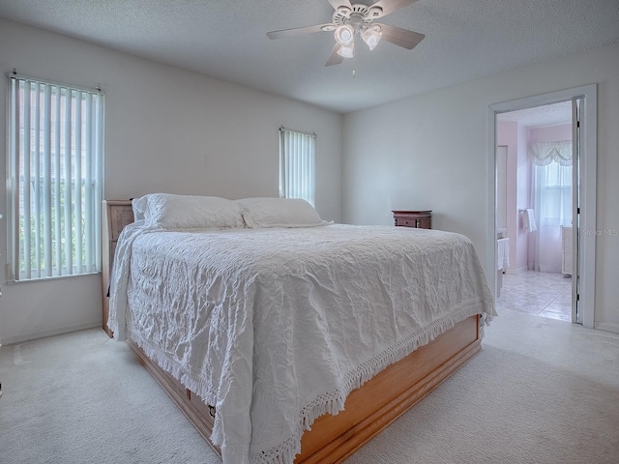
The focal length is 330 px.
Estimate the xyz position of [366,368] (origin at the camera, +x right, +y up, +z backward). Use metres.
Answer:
(0.25, -0.59, -1.45)

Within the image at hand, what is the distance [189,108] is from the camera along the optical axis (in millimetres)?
3434

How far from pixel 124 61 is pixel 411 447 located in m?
3.63

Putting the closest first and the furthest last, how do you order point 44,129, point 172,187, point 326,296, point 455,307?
1. point 326,296
2. point 455,307
3. point 44,129
4. point 172,187

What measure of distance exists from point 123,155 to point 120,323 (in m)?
1.58

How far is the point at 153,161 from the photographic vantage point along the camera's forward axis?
3203 millimetres

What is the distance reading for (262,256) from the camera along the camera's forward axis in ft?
4.07

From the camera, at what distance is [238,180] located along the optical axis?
12.7ft

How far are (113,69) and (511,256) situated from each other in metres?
5.96

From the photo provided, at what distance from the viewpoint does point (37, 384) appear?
6.48 ft

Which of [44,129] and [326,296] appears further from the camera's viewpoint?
[44,129]

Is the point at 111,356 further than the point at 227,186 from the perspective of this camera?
No

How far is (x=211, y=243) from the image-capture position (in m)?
1.61

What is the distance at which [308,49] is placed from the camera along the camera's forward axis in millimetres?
2934

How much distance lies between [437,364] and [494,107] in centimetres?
287

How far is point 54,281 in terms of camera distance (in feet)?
8.98

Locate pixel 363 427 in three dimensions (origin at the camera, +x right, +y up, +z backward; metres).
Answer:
(0.24, -0.88, -1.50)

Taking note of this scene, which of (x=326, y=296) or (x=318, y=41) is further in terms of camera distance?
(x=318, y=41)

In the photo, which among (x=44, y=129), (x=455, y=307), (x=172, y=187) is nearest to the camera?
(x=455, y=307)

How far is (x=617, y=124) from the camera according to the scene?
2834 millimetres

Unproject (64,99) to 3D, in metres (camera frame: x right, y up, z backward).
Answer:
(-2.01, 1.09, -2.73)

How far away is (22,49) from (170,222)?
1796 mm

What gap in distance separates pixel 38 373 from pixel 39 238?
1.08m
